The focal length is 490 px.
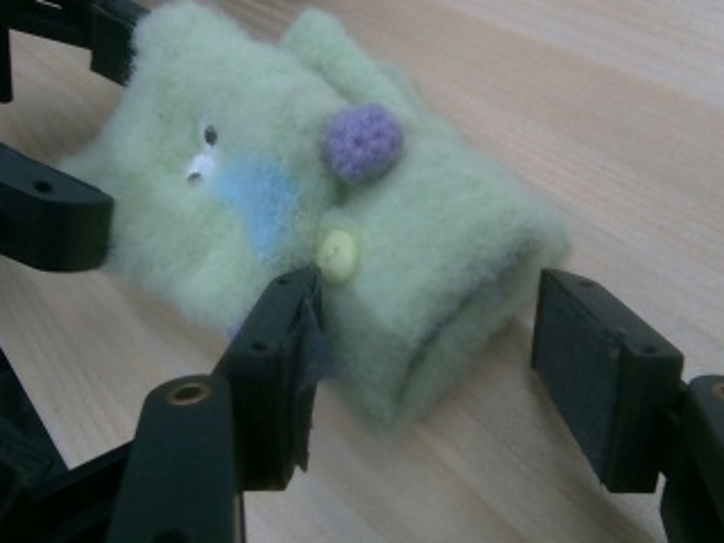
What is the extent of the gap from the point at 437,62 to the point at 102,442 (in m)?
0.16

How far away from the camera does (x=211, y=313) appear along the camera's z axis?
100 mm

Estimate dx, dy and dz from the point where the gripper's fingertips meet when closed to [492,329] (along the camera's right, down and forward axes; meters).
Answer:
(0.017, 0.007, 0.004)

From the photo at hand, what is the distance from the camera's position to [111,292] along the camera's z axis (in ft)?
0.55

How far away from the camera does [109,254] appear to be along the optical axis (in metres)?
0.12

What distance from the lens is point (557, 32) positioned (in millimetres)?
154

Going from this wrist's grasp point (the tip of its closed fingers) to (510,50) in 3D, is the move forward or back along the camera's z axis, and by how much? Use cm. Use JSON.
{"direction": "forward", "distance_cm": 4.5}

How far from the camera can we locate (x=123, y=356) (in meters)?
0.15

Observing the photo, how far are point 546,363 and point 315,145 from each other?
2.48 inches

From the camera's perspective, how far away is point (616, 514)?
98mm

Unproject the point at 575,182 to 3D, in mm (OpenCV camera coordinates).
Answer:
(58, -24, 131)

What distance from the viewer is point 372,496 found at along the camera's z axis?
0.376ft

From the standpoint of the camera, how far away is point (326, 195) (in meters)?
0.11

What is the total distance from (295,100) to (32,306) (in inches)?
5.26

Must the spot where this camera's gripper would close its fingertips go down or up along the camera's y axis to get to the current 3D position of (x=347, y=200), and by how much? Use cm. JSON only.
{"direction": "up", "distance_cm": 2.2}

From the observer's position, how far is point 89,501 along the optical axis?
0.06 m

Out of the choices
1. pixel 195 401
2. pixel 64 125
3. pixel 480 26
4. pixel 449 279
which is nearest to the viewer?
pixel 195 401

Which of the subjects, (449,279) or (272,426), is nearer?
(272,426)

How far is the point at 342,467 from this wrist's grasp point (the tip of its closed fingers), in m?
0.05

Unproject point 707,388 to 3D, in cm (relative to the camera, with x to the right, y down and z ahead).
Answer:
(4.5, 1.5, 6.2)

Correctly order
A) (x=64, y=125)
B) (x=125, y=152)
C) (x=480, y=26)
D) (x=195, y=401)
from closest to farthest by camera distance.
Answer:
1. (x=195, y=401)
2. (x=125, y=152)
3. (x=480, y=26)
4. (x=64, y=125)

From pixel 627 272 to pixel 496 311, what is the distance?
35 mm

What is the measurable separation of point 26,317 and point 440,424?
0.15 meters

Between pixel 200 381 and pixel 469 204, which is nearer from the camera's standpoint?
pixel 200 381

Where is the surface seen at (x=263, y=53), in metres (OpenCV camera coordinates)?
(-0.023, -0.051, 0.115)

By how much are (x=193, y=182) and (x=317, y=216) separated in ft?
0.11

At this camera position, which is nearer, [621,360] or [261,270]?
[621,360]
